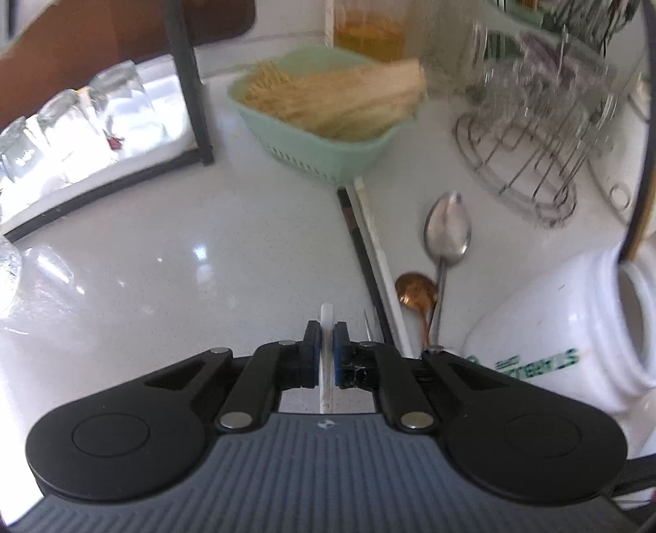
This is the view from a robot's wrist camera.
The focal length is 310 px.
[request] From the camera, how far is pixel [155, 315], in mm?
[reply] Its depth is about 187 mm.
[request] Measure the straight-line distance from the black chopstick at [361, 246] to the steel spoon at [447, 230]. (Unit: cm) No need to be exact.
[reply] About 7 cm apart.
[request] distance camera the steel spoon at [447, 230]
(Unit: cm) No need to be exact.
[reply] Depth: 21 cm.
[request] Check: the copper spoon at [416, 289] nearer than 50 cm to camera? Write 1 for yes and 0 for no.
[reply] 1
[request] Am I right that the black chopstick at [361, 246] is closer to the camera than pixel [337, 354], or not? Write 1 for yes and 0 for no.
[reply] 0
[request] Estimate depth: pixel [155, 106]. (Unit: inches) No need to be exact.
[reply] 11 in, roughly.
